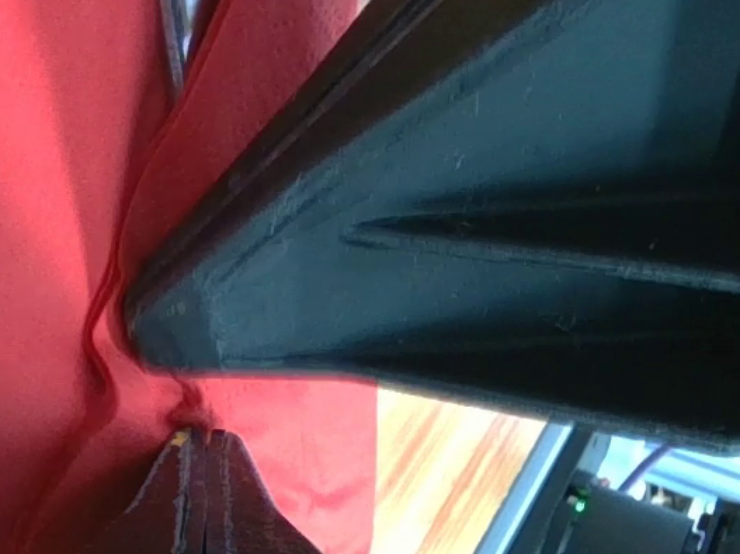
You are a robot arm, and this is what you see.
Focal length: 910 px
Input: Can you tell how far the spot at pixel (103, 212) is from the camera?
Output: About 114 millimeters
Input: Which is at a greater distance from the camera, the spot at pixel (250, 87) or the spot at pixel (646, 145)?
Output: The spot at pixel (250, 87)
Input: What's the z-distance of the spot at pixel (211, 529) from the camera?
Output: About 97 millimeters
